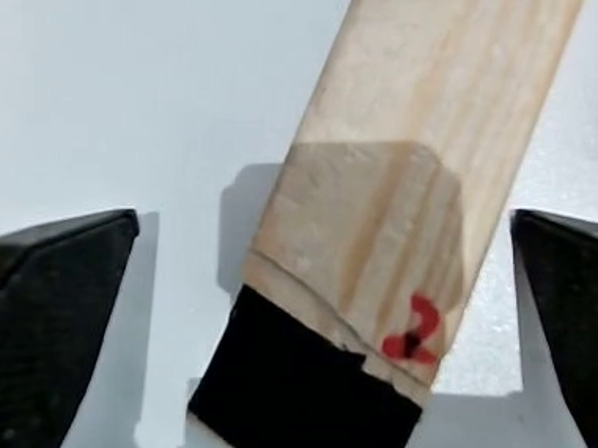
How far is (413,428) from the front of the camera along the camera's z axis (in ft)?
0.302

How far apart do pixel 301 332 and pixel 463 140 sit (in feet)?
0.157

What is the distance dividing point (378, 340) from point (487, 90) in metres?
0.050

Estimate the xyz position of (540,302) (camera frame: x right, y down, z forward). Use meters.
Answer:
(0.044, 0.014, 0.087)

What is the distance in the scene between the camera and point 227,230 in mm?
108

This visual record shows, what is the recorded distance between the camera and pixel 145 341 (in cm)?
10.9

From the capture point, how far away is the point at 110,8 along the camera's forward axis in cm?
12.2

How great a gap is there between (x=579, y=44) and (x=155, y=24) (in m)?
0.098

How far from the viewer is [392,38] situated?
0.090 meters

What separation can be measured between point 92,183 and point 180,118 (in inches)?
1.03

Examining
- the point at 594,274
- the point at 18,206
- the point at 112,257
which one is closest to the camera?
the point at 594,274

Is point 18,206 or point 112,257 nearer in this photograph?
point 112,257

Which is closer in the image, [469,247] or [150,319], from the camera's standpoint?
[469,247]

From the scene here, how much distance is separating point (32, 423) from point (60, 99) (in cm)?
8.0

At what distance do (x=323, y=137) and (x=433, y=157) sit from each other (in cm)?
2.1

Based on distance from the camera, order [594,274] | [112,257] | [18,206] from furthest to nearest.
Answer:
1. [18,206]
2. [112,257]
3. [594,274]

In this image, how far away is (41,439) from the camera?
75 mm

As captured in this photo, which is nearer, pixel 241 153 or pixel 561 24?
pixel 561 24

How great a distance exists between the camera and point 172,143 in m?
0.114

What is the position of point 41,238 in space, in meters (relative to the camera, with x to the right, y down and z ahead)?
(-0.039, 0.002, 0.075)

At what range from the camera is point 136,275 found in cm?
11.2

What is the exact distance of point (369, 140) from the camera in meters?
0.089

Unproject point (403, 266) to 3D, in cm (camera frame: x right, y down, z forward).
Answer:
(1.9, 0.8, 8.6)
